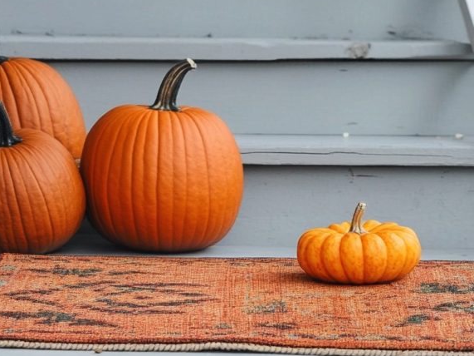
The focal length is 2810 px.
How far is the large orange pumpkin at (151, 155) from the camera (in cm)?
292.4
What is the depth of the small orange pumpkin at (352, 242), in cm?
277.3
